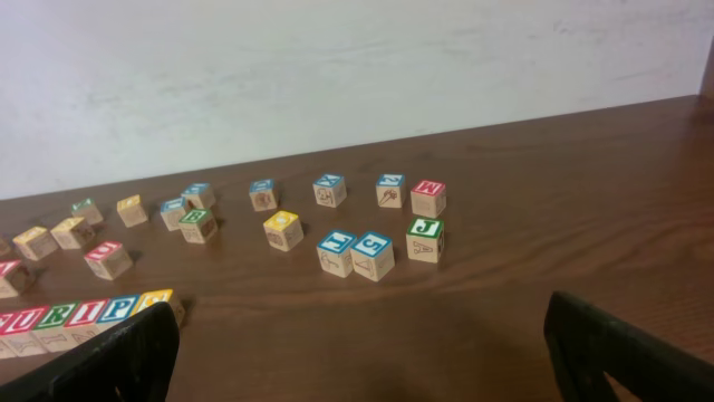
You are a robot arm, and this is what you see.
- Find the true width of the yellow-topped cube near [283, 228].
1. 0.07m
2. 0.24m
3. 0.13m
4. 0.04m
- 4.
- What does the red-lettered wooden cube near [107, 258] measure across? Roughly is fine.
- 0.04m
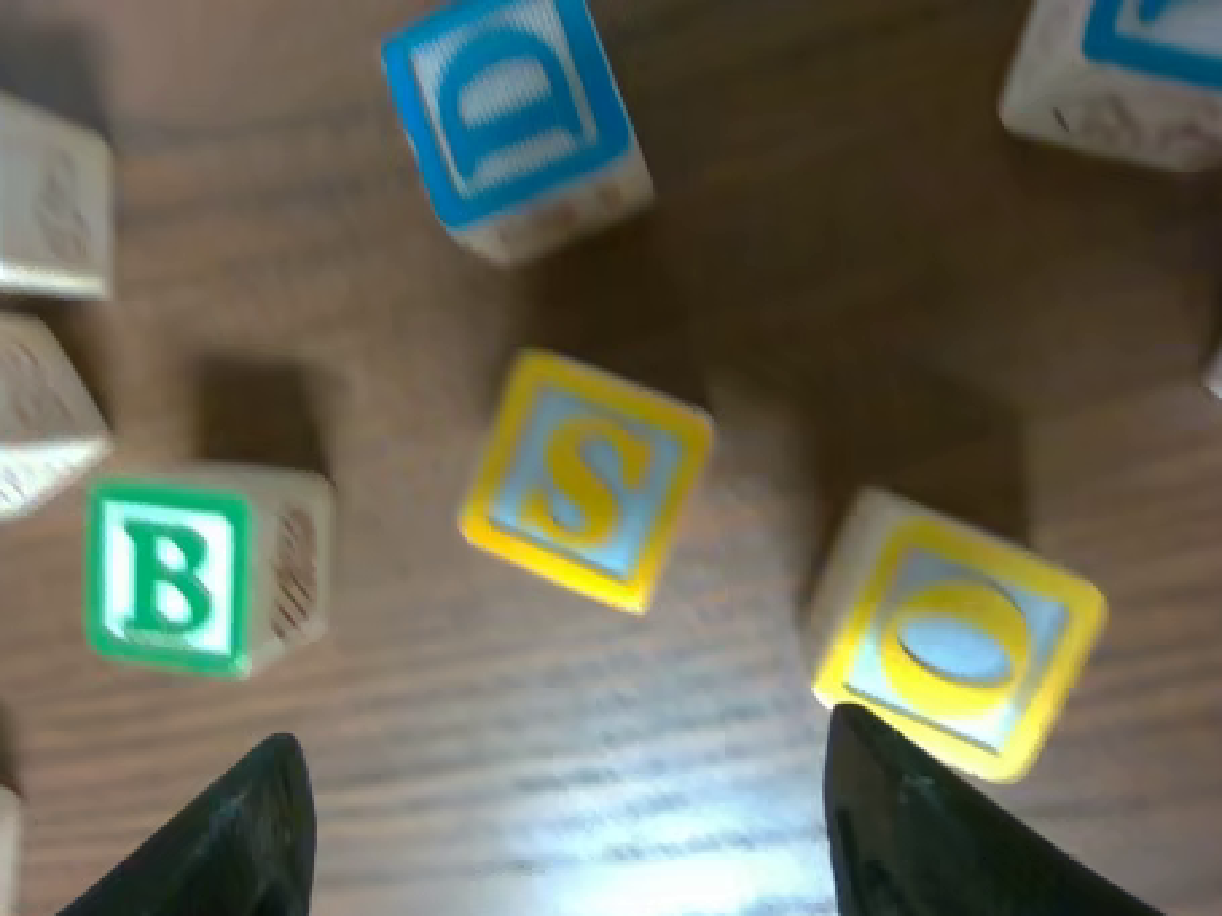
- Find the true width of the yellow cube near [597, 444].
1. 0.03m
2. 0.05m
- 1.
